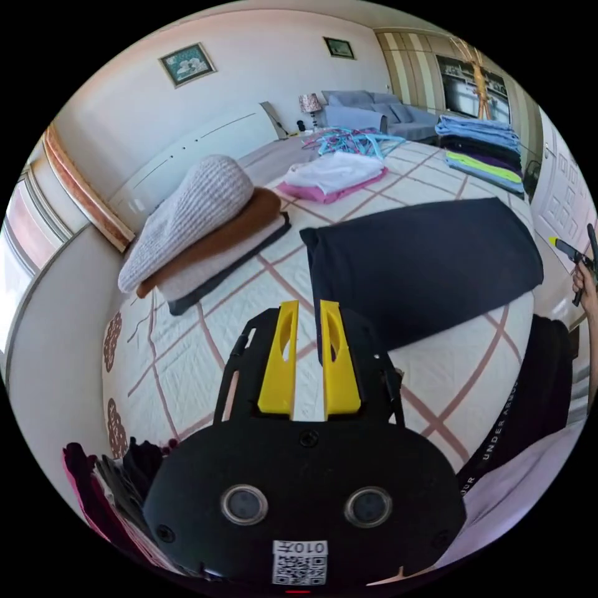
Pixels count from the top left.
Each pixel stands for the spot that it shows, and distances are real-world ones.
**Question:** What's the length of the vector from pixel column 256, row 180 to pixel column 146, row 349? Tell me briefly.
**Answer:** About 41.8 inches.

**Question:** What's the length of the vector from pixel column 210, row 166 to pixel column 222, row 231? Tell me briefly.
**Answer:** About 6.6 inches.

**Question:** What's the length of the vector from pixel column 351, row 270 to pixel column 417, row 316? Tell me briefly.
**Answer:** About 6.6 inches.

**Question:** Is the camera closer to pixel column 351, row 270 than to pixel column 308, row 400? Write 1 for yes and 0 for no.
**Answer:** 0

